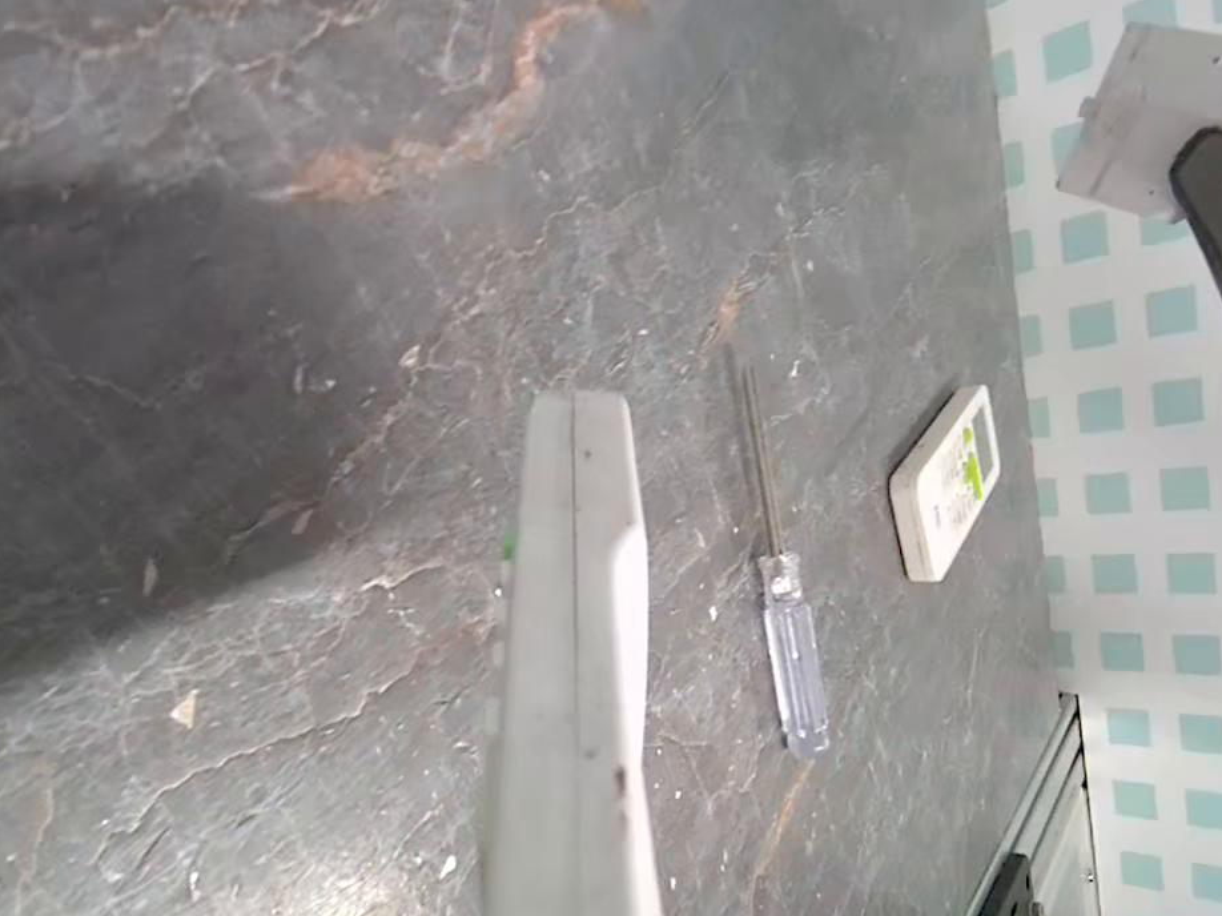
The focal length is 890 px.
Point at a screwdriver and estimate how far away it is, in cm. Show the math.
Location: (786, 599)
Endpoints: (745, 370), (811, 758)
Apparent size = sqrt((811 - 745)^2 + (758 - 370)^2) = 394 px
Actual size: about 14.5 cm
Depth = focal length * actual size / apparent size = 890 * 14.5 / 394 = 32.8 cm
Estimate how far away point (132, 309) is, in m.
0.161
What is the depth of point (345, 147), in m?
0.198
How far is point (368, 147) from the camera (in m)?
0.203
